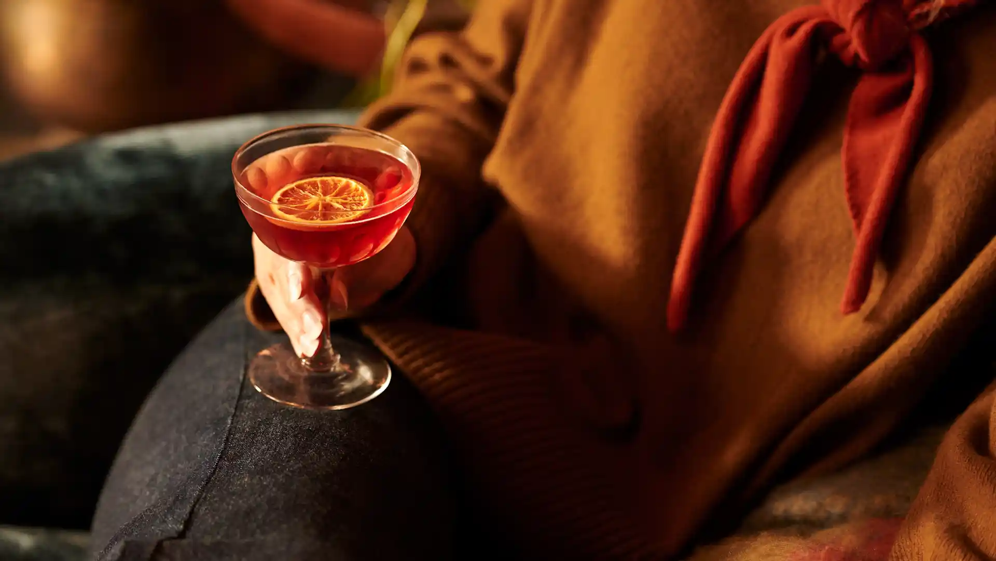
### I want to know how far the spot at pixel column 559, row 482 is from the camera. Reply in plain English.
The camera is 65.2 cm from the spot at pixel column 559, row 482.

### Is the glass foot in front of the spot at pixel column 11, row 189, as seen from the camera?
Yes.

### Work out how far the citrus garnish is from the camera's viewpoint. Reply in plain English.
That's 57.6 cm.

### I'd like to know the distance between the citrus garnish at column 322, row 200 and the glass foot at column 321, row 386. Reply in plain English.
Close to 10.2 cm.

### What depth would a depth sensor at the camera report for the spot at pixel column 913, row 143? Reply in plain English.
Roughly 59.7 cm from the viewpoint.

